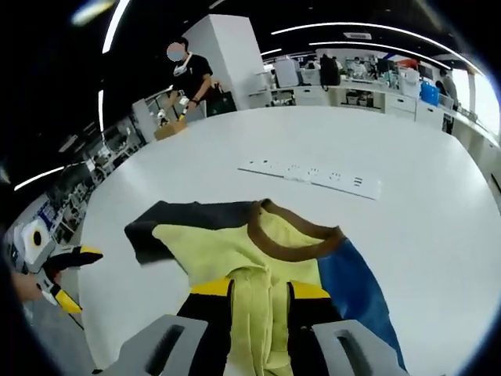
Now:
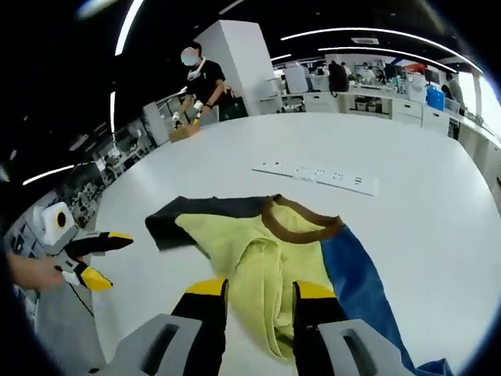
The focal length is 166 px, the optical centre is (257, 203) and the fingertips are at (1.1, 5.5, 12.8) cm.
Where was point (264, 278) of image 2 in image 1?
[250, 312]
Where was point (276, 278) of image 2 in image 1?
[265, 311]
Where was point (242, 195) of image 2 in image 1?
[227, 200]
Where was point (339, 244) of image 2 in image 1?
[339, 261]
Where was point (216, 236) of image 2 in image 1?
[194, 254]
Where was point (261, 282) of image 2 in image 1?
[246, 317]
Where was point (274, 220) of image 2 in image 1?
[262, 233]
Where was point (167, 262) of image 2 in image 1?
[147, 276]
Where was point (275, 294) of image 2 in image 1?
[263, 331]
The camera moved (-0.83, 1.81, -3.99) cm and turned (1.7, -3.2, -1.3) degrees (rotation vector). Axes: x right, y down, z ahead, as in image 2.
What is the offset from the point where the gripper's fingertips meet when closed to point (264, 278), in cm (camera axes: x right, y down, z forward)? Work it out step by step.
In image 1: (250, 312)
Lens distortion: too large to triangulate
Depth ~ 15.3 cm
Right of the camera ~ 0.7 cm
Down from the camera ~ 7.5 cm
Offset = (right, down, depth) - fingertips = (0.7, 7.5, 15.3) - (1.1, 5.5, 12.8) = (-0.4, 2.0, 2.5) cm
Between the fingers? no
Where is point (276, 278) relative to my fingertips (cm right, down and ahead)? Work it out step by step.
In image 1: (265, 311)
Lens distortion: too large to triangulate
Depth ~ 15.1 cm
Right of the camera ~ 1.9 cm
Down from the camera ~ 7.4 cm
Offset = (right, down, depth) - fingertips = (1.9, 7.4, 15.1) - (1.1, 5.5, 12.8) = (0.8, 1.9, 2.3) cm
Between the fingers? no
